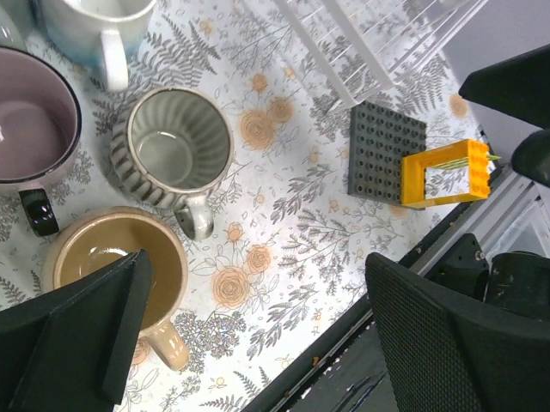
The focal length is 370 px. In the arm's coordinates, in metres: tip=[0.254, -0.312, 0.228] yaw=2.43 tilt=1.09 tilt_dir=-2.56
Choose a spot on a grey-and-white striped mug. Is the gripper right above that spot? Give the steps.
Grey-and-white striped mug: pixel (172, 145)
Going straight down, the gripper lands at: (172, 260)
Gap right in the image ≈ 0.015 m
Gap up in the image ≈ 0.113 m
Image right, in the arm's axes = (cos(yaw), sin(yaw)) = (cos(2.43), sin(2.43)) = (-0.757, 0.653)
Image up, in the arm's axes = (-sin(yaw), cos(yaw)) = (-0.653, -0.757)
Move = gap right × image right + gap up × image up = 0.015 × (-0.757, 0.653) + 0.113 × (-0.653, -0.757) = (-0.085, -0.076) m
New position = tip + move = (0.254, -0.312) + (-0.085, -0.076) = (0.169, -0.388) m
Distance to move = √((-0.085)² + (-0.076)²) = 0.114 m
Lined up (within 0.02 m)? 0.114 ≥ 0.02, so no
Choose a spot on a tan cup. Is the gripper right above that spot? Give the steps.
Tan cup: pixel (111, 233)
Going straight down, the gripper lands at: (172, 260)
Gap right in the image ≈ -0.041 m
Gap up in the image ≈ 0.019 m
Image right, in the arm's axes = (cos(yaw), sin(yaw)) = (cos(2.43), sin(2.43)) = (-0.757, 0.653)
Image up, in the arm's axes = (-sin(yaw), cos(yaw)) = (-0.653, -0.757)
Move = gap right × image right + gap up × image up = -0.041 × (-0.757, 0.653) + 0.019 × (-0.653, -0.757) = (0.019, -0.041) m
New position = tip + move = (0.254, -0.312) + (0.019, -0.041) = (0.273, -0.353) m
Distance to move = √(0.019² + (-0.041)²) = 0.045 m
Lined up (within 0.02 m)? 0.045 ≥ 0.02, so no
